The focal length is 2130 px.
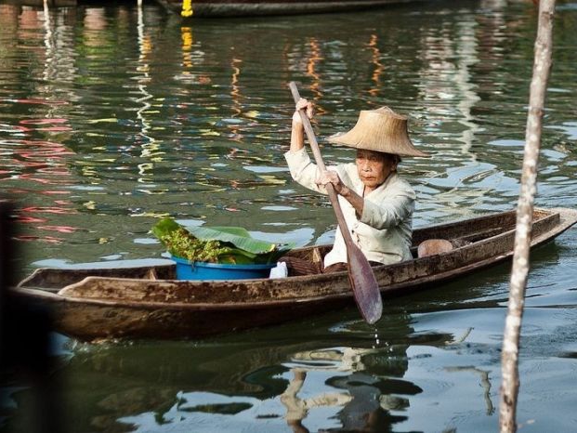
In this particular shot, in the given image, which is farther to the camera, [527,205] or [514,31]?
[514,31]

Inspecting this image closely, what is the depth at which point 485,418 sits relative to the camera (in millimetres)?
9801

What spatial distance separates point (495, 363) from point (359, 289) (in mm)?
1104

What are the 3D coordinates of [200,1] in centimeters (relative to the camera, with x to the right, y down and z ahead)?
(-222, -542, 5365)

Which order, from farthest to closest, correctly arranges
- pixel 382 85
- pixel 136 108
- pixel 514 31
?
pixel 514 31 > pixel 382 85 > pixel 136 108

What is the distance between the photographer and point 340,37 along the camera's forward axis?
48725 mm

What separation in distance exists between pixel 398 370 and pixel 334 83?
77.0 ft

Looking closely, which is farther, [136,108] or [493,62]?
[493,62]

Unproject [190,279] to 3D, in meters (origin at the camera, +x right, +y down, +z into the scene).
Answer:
(-0.56, 0.36, 12.13)

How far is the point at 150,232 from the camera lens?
16.4m

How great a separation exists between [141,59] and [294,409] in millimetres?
29562

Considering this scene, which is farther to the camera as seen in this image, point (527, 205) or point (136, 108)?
point (136, 108)

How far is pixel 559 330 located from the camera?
1252cm

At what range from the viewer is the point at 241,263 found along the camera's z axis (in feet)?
40.1

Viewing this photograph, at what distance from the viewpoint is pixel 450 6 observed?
6577cm

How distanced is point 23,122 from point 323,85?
343 inches

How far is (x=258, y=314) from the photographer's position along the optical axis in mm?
11796

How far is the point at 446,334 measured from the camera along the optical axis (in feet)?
40.6

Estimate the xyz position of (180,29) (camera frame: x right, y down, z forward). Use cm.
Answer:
(-253, -440, 5005)

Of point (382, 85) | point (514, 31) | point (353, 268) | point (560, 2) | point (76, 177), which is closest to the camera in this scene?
point (353, 268)

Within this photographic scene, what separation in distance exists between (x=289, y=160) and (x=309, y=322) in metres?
1.10

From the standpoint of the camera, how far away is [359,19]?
57.0 m

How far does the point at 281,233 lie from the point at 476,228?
1.62 m
